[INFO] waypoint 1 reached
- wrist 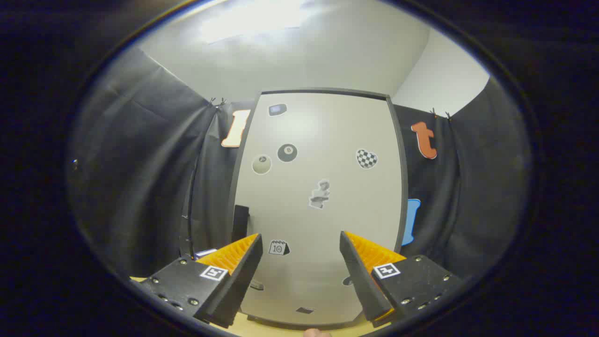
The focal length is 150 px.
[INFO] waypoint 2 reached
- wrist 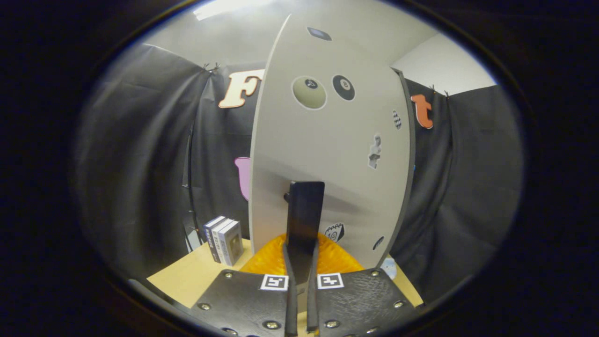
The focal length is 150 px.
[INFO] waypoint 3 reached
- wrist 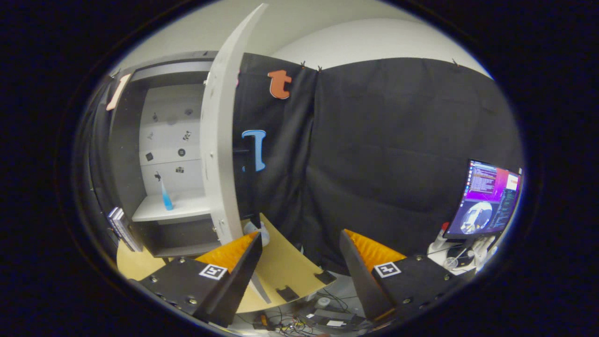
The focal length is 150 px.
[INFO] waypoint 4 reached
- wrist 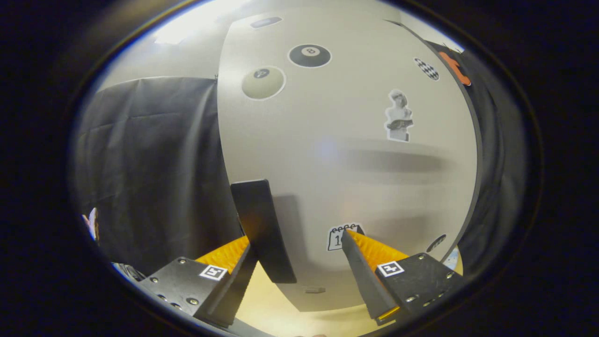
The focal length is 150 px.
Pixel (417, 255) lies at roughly 70 mm from the camera.
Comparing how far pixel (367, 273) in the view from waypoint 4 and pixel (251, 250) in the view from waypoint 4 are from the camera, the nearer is pixel (367, 273) in the view from waypoint 4.
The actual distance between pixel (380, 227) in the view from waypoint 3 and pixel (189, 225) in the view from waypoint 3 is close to 1120 mm.
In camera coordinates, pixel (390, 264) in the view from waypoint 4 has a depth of 71 mm.
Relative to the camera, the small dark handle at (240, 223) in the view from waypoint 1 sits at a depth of 266 mm.
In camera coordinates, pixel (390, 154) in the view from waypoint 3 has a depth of 771 mm.
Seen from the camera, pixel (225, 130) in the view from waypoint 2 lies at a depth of 797 mm.
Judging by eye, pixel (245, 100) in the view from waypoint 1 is 1031 mm from the camera.
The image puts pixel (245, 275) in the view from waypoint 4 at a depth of 85 mm.
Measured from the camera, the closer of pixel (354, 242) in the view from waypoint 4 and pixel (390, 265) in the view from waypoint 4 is pixel (390, 265) in the view from waypoint 4.
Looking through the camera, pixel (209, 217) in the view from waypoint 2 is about 845 mm away.
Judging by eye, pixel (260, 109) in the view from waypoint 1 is 369 mm from the camera.
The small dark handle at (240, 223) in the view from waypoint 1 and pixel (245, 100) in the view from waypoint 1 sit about 1148 mm from each other.
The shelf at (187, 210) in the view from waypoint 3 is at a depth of 415 mm.
